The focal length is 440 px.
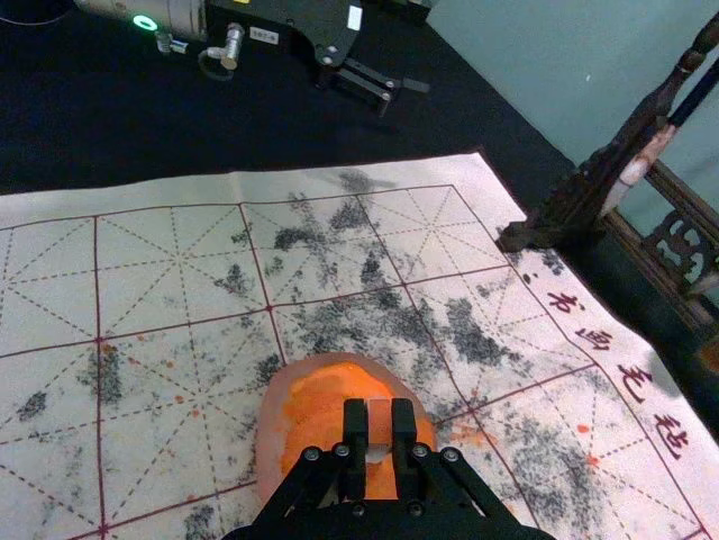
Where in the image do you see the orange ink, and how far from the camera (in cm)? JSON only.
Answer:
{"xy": [320, 406], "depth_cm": 23.7}

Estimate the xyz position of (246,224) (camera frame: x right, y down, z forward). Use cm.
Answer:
(-8.2, -3.4, 33.1)

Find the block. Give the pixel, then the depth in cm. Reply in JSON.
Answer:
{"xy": [380, 426], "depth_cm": 15.1}

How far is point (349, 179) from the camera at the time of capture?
390 mm

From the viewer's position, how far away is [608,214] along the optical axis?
1.055ft

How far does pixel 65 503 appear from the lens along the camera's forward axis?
19.9 cm

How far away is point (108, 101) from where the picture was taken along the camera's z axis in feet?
1.29

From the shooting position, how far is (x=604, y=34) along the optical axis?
429 millimetres

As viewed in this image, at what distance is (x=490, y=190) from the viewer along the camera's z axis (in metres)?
0.42

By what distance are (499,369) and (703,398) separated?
0.14 metres

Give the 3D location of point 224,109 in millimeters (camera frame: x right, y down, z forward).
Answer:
(-126, -153, 420)

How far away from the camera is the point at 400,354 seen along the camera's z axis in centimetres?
28.3

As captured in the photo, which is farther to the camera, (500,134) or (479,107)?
(479,107)

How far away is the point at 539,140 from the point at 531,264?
20.9 centimetres

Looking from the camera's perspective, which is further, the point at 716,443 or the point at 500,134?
the point at 500,134

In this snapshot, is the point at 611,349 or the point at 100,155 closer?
the point at 611,349

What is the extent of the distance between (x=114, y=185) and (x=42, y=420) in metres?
0.18

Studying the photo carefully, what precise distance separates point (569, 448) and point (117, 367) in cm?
26.0

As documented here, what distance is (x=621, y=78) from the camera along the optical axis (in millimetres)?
420
